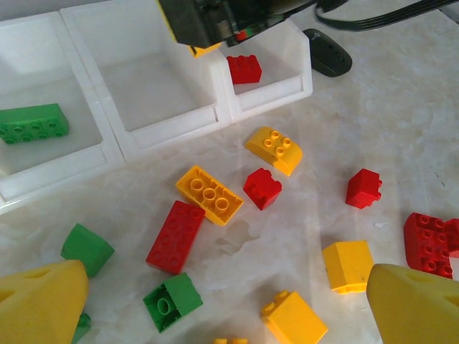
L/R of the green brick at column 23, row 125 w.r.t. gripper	left
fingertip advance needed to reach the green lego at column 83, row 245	116 mm
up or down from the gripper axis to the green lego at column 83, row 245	down
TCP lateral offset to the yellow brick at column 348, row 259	right by 110 mm
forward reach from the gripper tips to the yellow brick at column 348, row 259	125 mm
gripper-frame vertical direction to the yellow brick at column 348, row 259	down
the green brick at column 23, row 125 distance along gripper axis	208 mm
